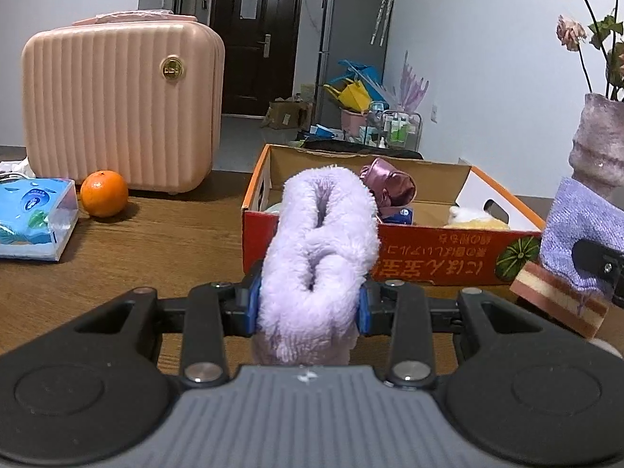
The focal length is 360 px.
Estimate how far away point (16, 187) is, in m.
0.293
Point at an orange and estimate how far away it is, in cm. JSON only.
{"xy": [103, 190], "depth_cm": 37.1}
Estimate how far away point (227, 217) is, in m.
0.434
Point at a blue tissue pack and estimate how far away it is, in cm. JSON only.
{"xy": [26, 218], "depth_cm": 26.8}
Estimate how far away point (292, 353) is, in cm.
10.5
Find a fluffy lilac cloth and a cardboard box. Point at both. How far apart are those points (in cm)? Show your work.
Fluffy lilac cloth: at (325, 245), depth ~ 13.0 cm
Cardboard box: at (425, 252), depth ~ 31.7 cm
Offset in the image plane ~ 11.2 cm
Depth offset = 31.7 - 13.0 = 18.7 cm
Total distance = sqrt(offset in the image plane**2 + depth offset**2) = sqrt(11.2**2 + 18.7**2) = 21.8 cm
